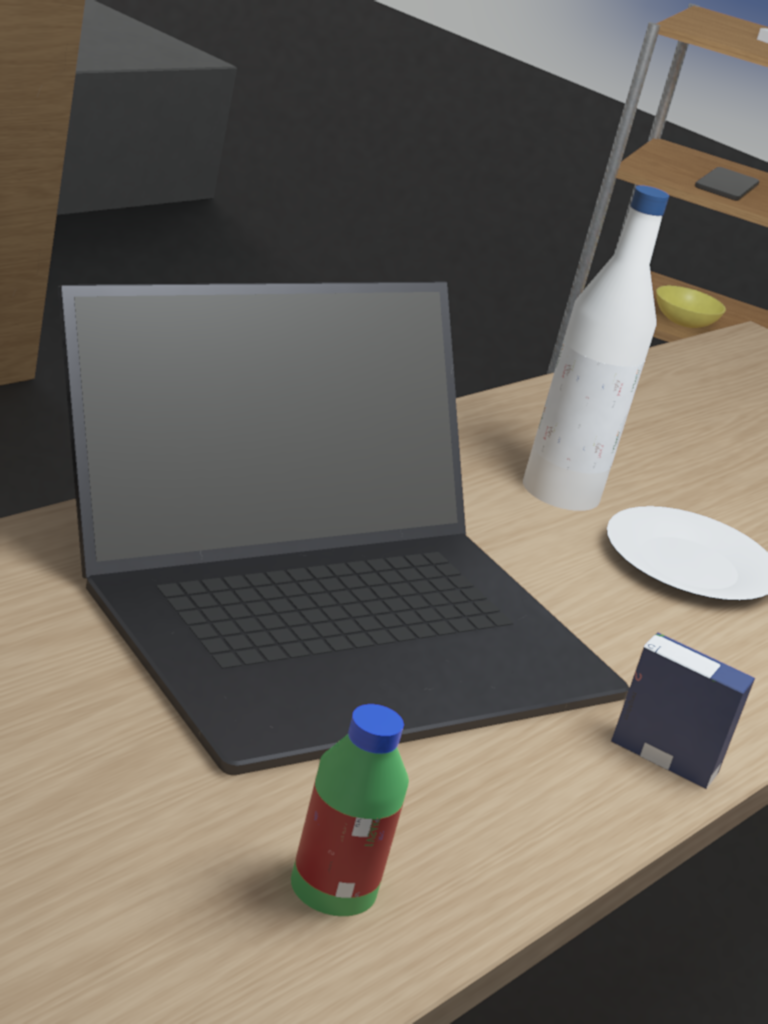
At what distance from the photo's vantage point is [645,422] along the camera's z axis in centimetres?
179.6

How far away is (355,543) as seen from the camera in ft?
4.555

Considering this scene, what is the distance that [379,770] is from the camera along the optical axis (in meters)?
0.965

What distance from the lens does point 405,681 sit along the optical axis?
1224mm

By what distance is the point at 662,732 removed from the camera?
47.64 inches

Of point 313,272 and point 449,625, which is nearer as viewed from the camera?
point 449,625

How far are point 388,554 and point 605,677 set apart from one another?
214 millimetres

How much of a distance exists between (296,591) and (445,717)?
0.578ft

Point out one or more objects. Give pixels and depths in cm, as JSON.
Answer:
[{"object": "box", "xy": [682, 709], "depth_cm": 119.6}, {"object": "laptop", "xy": [297, 517], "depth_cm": 135.7}]

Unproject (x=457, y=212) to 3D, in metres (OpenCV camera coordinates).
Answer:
(0.202, -0.825, 4.598)

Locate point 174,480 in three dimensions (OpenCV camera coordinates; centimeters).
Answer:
(-16.3, -2.4, 129.6)

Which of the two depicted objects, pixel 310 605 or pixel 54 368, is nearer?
pixel 310 605

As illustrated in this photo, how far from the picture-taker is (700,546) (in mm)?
1549

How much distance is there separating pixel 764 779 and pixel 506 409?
24.08 inches

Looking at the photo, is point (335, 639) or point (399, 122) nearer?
point (335, 639)

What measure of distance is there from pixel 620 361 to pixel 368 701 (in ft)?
1.527

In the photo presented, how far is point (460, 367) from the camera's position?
3.604 meters

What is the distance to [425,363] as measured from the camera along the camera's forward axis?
1.430 m
